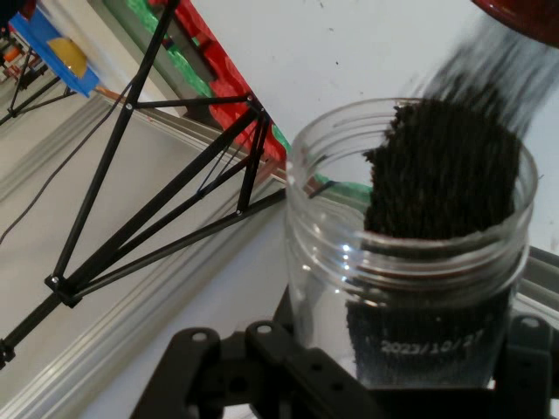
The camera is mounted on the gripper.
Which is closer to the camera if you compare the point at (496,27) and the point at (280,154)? The point at (496,27).
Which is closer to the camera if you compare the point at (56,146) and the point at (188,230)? The point at (188,230).
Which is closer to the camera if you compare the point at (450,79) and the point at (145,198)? The point at (450,79).
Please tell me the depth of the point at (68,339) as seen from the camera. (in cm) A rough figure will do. ~113cm.
